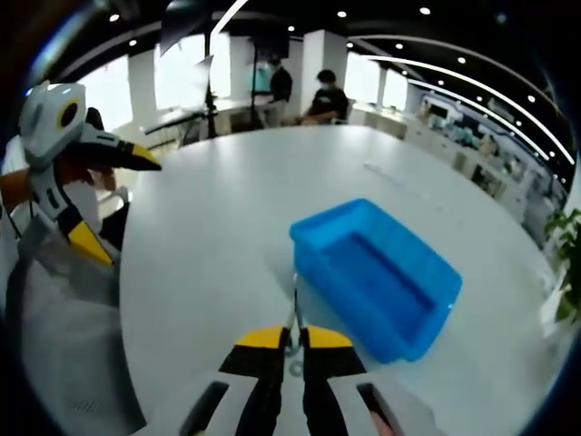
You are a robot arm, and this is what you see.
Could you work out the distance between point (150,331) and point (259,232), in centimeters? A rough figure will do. 19
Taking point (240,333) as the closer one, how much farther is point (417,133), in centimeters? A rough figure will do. 167
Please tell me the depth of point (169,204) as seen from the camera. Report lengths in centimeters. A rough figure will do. 30
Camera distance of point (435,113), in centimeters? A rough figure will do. 296
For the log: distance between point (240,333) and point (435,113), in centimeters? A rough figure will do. 528
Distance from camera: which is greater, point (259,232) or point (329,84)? point (329,84)
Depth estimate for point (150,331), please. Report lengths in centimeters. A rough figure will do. 14
